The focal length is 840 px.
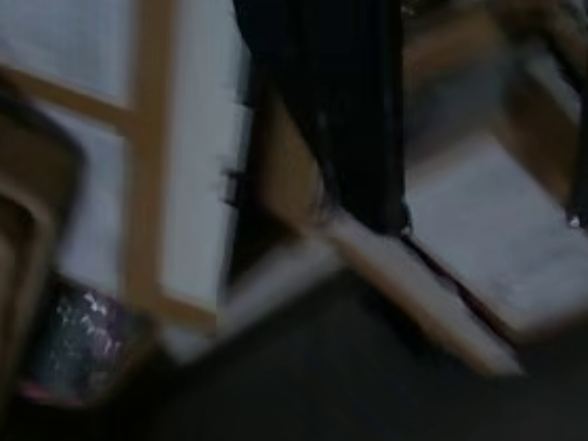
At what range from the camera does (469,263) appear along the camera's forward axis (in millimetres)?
568

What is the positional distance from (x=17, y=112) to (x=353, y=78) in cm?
40.4

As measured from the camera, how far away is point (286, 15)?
0.08 metres

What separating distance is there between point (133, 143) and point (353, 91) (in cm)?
37.4

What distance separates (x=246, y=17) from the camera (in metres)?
0.08

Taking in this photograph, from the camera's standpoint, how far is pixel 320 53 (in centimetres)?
7.9

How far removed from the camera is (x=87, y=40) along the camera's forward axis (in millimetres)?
427

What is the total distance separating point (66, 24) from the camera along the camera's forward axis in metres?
0.43

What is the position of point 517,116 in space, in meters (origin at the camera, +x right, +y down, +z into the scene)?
(0.138, -0.064, 0.509)

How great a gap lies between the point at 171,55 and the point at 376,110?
34.4 centimetres

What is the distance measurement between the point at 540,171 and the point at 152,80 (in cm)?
24.3

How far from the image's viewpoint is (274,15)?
0.254ft

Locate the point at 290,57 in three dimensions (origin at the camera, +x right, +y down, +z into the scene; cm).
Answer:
(0.0, -1.5, 8.1)

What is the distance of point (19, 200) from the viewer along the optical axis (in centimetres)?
41.9

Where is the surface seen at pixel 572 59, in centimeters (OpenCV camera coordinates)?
(18.4, -10.7, 54.6)

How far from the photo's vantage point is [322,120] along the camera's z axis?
0.282 feet
